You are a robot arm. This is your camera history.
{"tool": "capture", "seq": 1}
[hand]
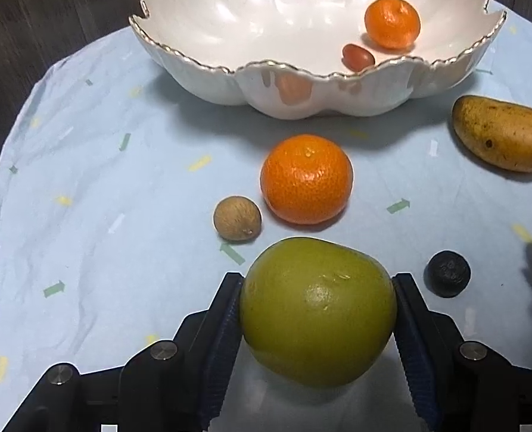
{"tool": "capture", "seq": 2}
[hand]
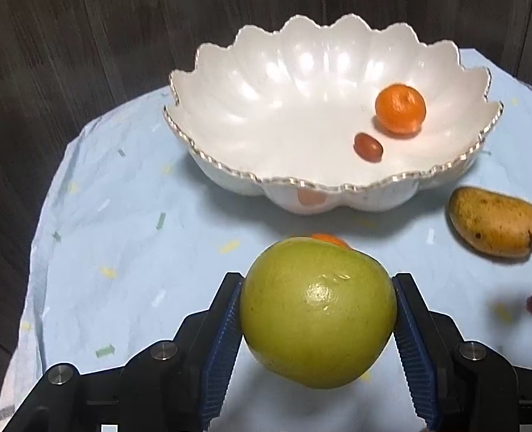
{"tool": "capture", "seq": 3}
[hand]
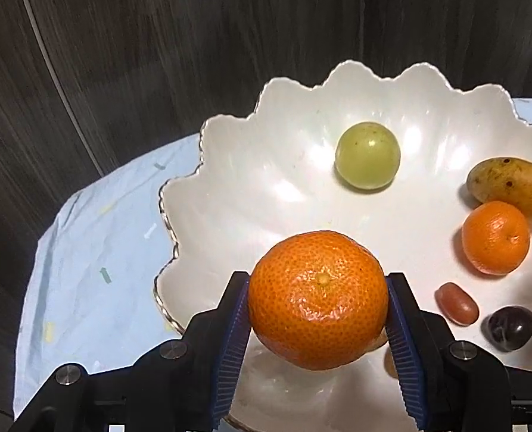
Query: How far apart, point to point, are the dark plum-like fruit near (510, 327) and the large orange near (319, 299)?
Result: The Euclidean distance from the dark plum-like fruit near (510, 327) to the large orange near (319, 299) measures 13.9 cm.
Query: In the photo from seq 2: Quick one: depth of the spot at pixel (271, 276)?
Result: The spot at pixel (271, 276) has a depth from the camera of 9.7 cm.
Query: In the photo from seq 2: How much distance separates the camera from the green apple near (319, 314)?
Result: Judging by eye, the green apple near (319, 314) is 8.9 cm from the camera.
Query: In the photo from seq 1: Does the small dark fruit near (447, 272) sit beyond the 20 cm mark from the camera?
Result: No
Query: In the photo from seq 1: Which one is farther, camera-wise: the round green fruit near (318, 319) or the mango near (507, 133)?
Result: Between the round green fruit near (318, 319) and the mango near (507, 133), the object deeper in the scene is the mango.
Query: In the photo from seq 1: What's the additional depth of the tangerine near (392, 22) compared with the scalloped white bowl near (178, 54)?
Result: With the scalloped white bowl near (178, 54) set to zero depth, the tangerine near (392, 22) sits at 7.1 cm.
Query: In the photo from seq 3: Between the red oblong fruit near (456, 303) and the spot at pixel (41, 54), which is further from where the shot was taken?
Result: Between the spot at pixel (41, 54) and the red oblong fruit near (456, 303), the more distant from the lens is the spot at pixel (41, 54).
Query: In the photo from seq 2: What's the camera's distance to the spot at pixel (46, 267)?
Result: The camera's distance to the spot at pixel (46, 267) comes out to 25.2 cm.
